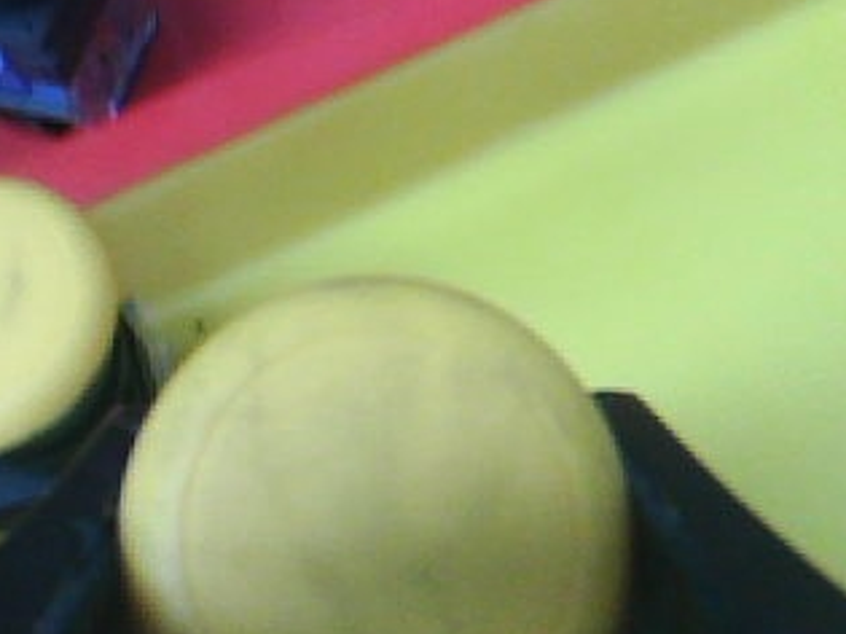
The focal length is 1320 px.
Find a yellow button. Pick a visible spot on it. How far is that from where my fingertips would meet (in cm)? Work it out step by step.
Where the fingertips would meet: pixel (401, 504), depth ~ 11.7 cm
Yellow button: pixel (371, 506), depth ~ 8.9 cm
Forward = object depth - fingertip depth = 8.9 - 11.7 = -2.8 cm
Right of the fingertips ~ -0.3 cm
Down from the fingertips ~ -0.7 cm
Straight-line distance = sqrt(forward**2 + right**2 + down**2) = sqrt((-2.8)**2 + (-0.3)**2 + (-0.7)**2) = 2.9 cm
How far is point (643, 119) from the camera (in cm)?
26.3
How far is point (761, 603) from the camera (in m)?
0.08
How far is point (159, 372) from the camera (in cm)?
22.2
